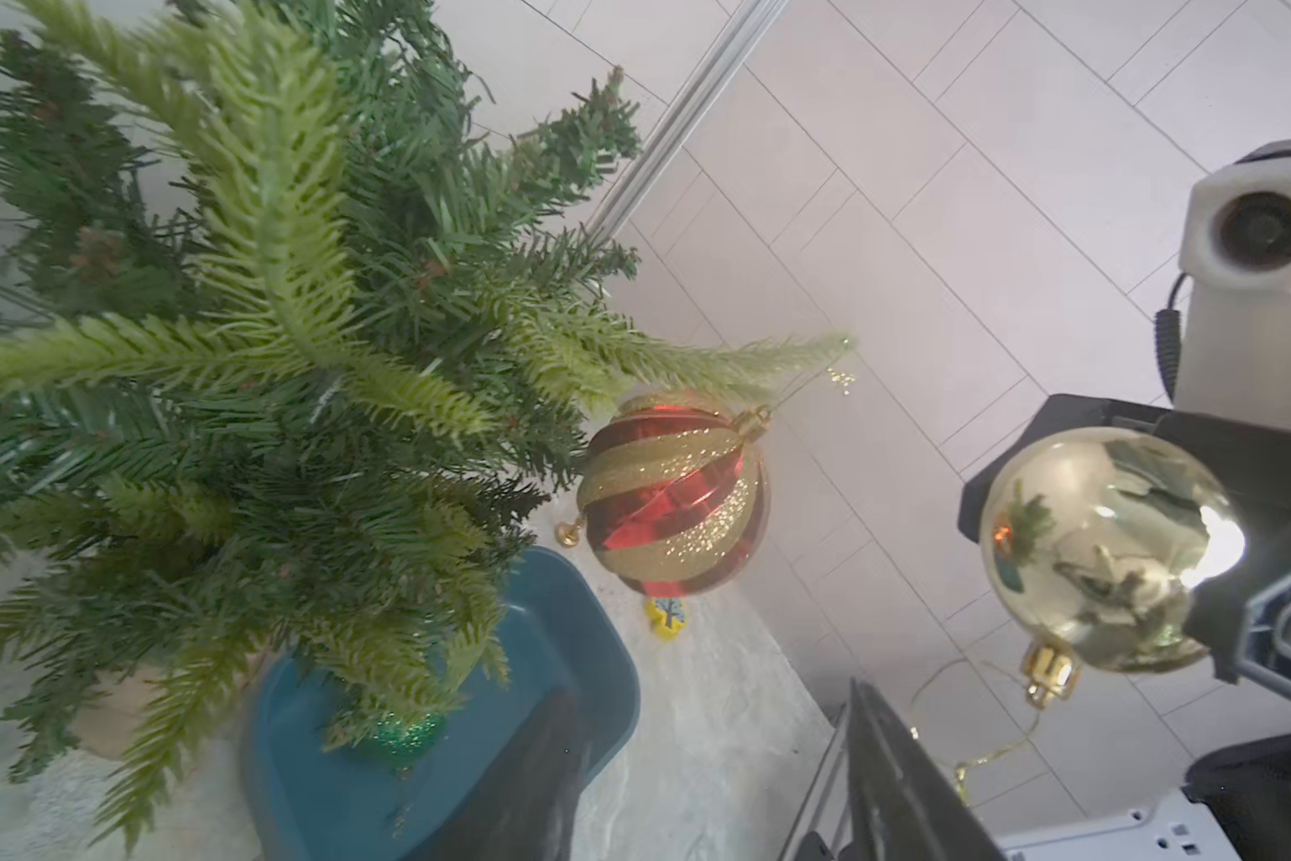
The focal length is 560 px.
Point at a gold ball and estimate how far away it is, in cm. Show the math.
Pixel: (1110, 527)
Edge pixels: (1069, 649), (1148, 435)
Size in the image = sqrt((1148 - 1069)^2 + (649 - 435)^2) = 228 px
Physical size ≈ 5.3 cm
Depth = focal length * physical size / size in the image = 560 * 5.3 / 228 = 13.0 cm
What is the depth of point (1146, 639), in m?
0.126
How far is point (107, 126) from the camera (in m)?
0.179
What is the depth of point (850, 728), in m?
0.090
